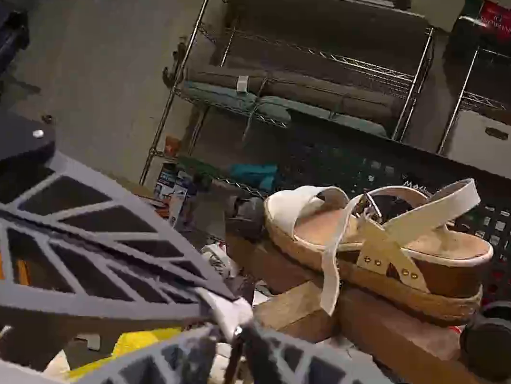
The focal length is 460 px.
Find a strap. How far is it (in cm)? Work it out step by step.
Position in the image: (455, 200)
Edges: (391, 238), (476, 187)
Size in the image = √((476 - 391)² + (238 - 187)²) = 99 px
Physical size ≈ 7.1 cm
Distance from the camera = focal length × physical size / size in the image = 460 × 7.1 / 99 = 33.0 cm
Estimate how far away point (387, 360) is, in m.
0.369
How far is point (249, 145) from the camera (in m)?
2.590
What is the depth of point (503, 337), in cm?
28.2
